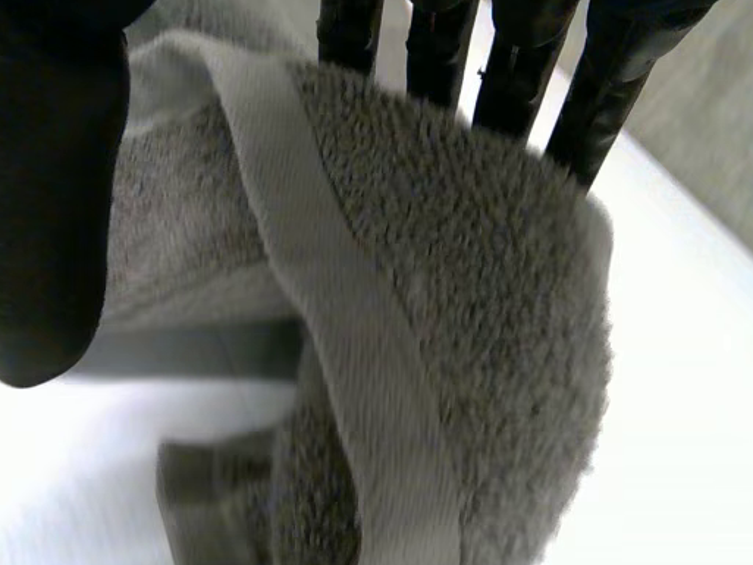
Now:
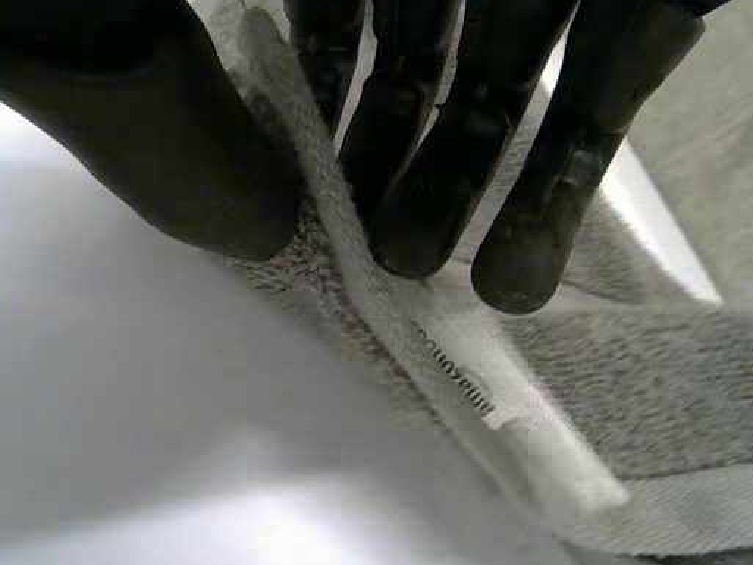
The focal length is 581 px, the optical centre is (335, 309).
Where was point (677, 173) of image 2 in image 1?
[657, 123]
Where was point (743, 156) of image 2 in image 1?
[720, 84]
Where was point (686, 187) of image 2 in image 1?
[669, 133]
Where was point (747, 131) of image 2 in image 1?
[717, 57]
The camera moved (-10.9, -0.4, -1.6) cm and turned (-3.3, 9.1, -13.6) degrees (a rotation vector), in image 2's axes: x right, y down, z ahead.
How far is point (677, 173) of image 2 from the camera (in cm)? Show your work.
Same point in image 1: (657, 123)
Lens distortion: small
Without the rotation = (657, 123) rotated by (3.3, -9.1, 13.6) degrees = (585, 168)
Parallax in x = 585 - 677 = -92 px
Pixels from centre = 585 - 335 = 250 px
Depth = (focal length × move right - pixels from centre × move ahead) / parallax = (581 × (-10.9) - 250 × (-1.6)) / (-92) = (-6332.9 - (-400)) / (-92) = -5932.9 / (-92) = 64.5 cm
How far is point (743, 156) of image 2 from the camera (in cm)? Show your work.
Same point in image 1: (720, 84)
Lens distortion: small
Without the rotation = (720, 84) rotated by (3.3, -9.1, 13.6) degrees = (646, 148)
Parallax in x = 646 - 743 = -97 px
Pixels from centre = 646 - 335 = 311 px
Depth = (focal length × move right - pixels from centre × move ahead) / parallax = (581 × (-10.9) - 311 × (-1.6)) / (-97) = (-6332.9 - (-497.6)) / (-97) = -5835.3 / (-97) = 60.2 cm
